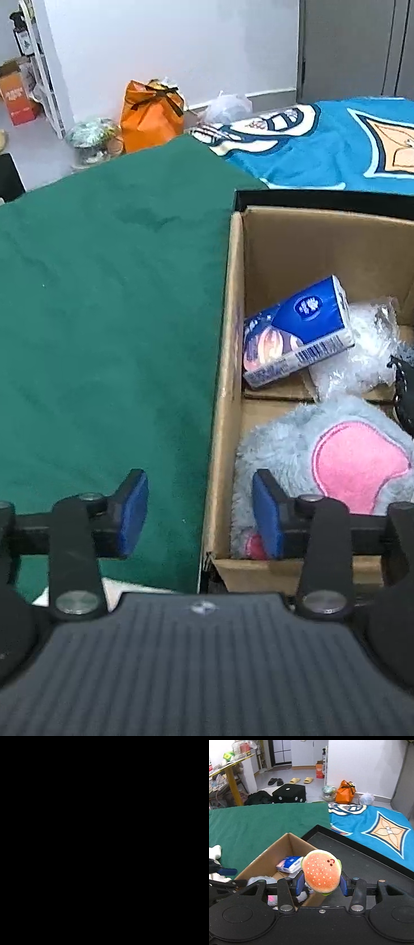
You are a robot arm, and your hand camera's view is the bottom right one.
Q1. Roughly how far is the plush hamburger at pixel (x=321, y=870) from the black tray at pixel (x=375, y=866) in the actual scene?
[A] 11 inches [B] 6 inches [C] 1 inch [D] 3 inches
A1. [A] 11 inches

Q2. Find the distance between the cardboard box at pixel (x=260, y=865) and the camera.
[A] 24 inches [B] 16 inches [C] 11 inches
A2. [C] 11 inches

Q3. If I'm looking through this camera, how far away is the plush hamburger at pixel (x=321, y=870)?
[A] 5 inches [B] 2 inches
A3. [A] 5 inches

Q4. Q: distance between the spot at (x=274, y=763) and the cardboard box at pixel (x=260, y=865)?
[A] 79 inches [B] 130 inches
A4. [B] 130 inches

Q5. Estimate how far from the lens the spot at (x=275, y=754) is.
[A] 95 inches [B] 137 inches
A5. [A] 95 inches

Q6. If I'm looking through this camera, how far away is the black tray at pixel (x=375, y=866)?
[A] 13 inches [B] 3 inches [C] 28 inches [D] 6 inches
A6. [A] 13 inches

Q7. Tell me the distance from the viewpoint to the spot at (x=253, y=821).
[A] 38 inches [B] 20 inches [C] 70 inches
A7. [B] 20 inches

